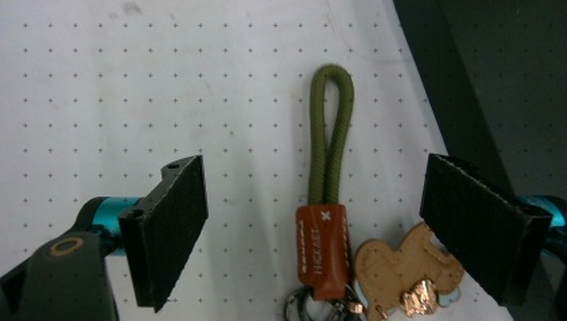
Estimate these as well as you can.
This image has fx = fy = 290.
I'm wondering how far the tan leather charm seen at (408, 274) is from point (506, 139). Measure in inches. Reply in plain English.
Close to 3.4 inches.
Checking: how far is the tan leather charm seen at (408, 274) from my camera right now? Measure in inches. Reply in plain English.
4.9 inches from the camera.
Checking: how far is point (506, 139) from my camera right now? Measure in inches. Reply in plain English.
Estimated at 5.8 inches.
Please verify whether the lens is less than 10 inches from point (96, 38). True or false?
true
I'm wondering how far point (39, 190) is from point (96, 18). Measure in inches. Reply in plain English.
Roughly 3.4 inches.
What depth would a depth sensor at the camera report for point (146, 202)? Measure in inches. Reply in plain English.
2.6 inches, roughly.
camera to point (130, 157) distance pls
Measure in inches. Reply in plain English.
Depth: 5.2 inches.
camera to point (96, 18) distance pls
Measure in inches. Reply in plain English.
It's 5.7 inches away.
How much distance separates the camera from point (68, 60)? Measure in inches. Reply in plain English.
The depth is 5.5 inches.
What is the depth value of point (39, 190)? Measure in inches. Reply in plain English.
Maybe 5.0 inches.
